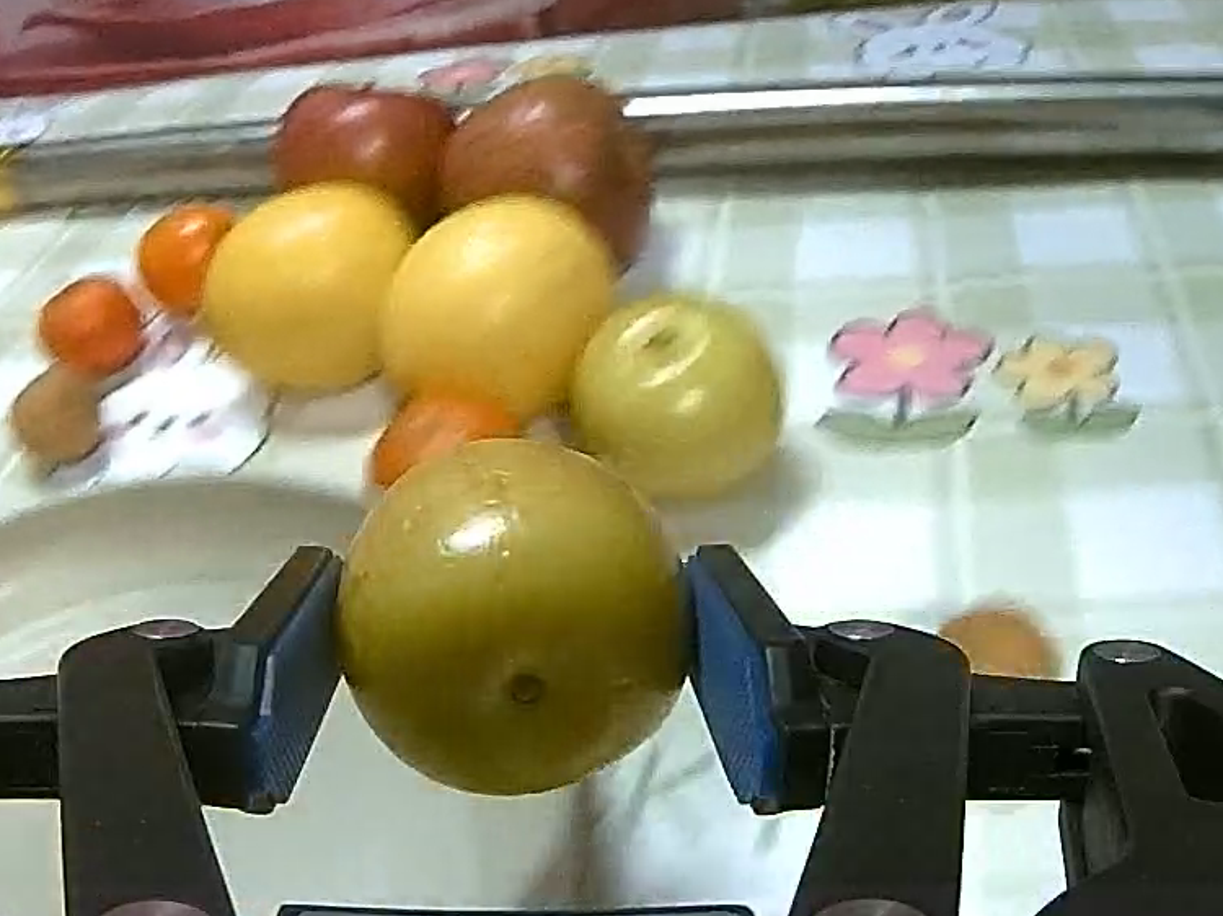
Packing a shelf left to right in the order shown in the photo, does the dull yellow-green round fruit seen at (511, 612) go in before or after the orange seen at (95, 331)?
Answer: after
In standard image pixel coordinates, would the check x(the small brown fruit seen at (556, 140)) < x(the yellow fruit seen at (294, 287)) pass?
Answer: no
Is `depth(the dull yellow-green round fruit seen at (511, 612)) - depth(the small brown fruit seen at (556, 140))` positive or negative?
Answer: negative
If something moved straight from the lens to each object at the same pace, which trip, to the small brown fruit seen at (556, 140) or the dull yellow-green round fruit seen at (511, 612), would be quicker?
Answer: the dull yellow-green round fruit
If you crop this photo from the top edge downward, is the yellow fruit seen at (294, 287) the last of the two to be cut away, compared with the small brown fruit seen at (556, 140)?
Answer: yes
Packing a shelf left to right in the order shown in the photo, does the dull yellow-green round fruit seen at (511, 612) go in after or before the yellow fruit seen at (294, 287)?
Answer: after
